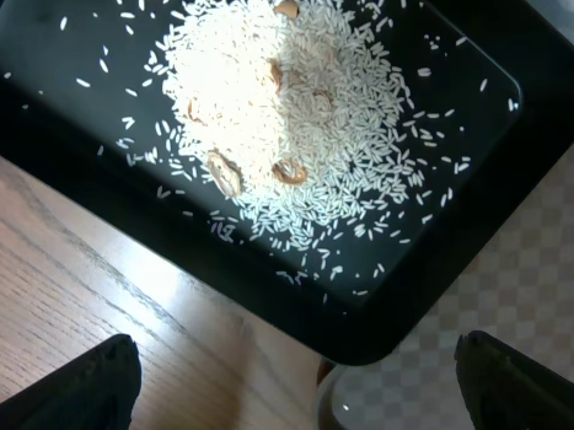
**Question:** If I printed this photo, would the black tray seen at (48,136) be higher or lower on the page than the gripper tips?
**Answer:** Higher

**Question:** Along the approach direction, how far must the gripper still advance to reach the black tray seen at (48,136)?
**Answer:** 13.4 cm

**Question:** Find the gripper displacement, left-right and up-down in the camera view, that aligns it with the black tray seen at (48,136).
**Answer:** Left by 13.0 cm and up by 1.7 cm

